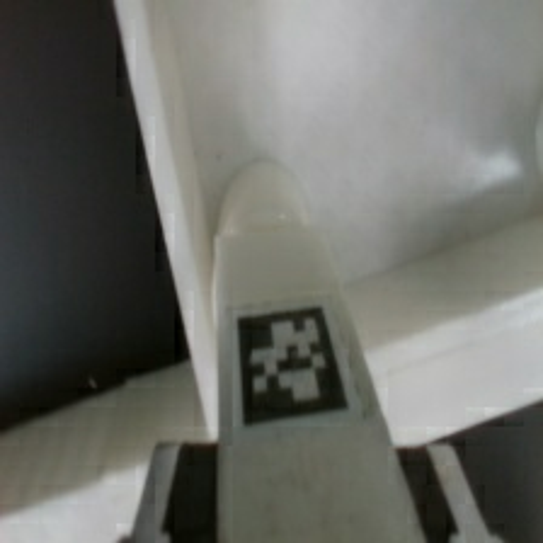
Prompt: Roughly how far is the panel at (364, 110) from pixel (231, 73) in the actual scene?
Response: 1.8 inches

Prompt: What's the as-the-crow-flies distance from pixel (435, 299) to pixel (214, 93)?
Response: 3.3 inches

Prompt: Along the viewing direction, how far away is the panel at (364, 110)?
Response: 5.1 inches

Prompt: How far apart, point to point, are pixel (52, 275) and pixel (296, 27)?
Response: 3.9 inches

